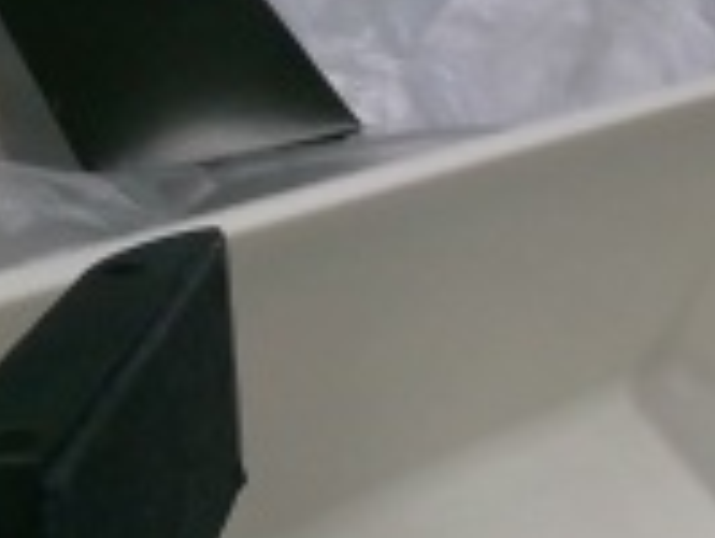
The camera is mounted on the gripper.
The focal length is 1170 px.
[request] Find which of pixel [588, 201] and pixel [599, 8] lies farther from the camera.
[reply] pixel [599, 8]
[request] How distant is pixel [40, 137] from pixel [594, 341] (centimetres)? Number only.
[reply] 10.9
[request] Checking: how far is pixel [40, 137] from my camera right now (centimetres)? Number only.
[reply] 21.0
